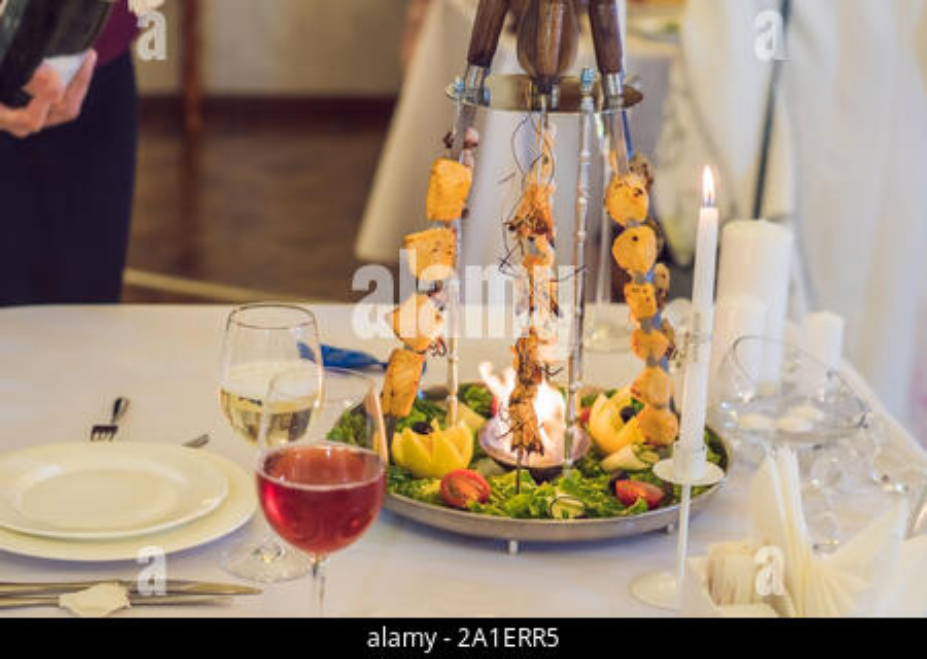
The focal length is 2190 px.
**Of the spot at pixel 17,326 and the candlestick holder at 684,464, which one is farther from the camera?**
spot at pixel 17,326

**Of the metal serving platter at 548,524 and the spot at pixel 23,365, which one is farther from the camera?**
spot at pixel 23,365

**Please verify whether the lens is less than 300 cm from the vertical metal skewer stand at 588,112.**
Yes

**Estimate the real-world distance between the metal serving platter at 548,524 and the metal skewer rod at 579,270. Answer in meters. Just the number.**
0.199

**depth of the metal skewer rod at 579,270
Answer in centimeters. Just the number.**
169.0

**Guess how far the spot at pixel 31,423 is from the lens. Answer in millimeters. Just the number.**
1887

